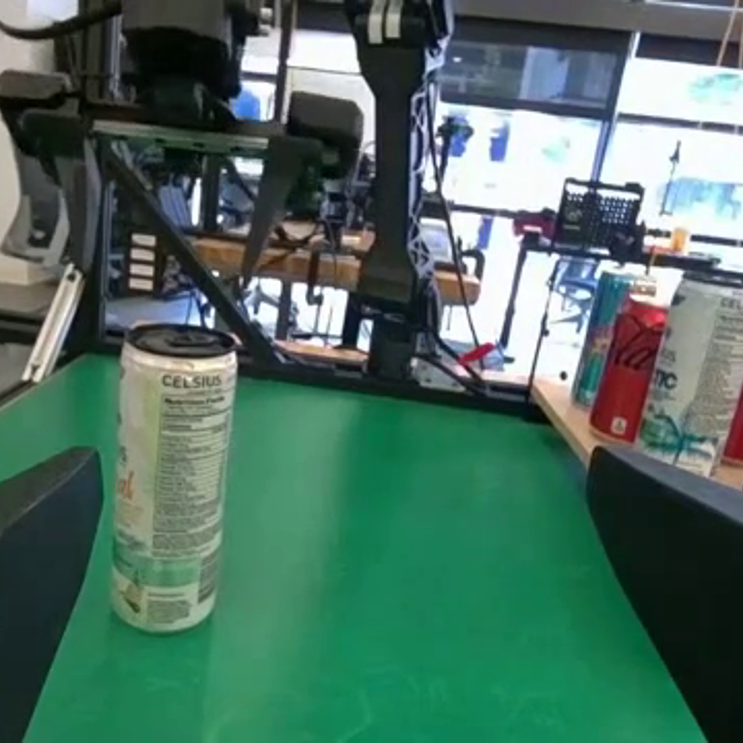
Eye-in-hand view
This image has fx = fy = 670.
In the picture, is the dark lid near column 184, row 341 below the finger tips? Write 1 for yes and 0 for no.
0
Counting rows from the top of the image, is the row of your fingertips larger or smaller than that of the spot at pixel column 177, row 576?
smaller
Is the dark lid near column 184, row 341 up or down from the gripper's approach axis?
down
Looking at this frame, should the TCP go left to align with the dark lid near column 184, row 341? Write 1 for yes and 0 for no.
1
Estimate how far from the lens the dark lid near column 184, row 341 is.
335 millimeters
